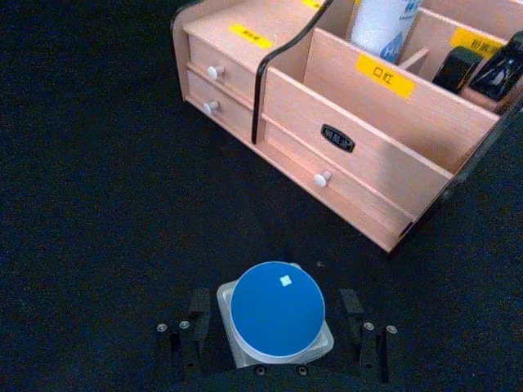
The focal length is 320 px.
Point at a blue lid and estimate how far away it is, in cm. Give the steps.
Pixel: (276, 302)
Opposite edges: (277, 261), (277, 356)
Span in the image = 356 - 261 = 95 px
Actual span: about 5.1 cm
Depth = focal length * actual span / span in the image = 320 * 5.1 / 95 = 17.2 cm
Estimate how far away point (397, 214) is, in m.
0.250
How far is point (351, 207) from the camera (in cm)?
28.3
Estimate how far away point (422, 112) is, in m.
0.245
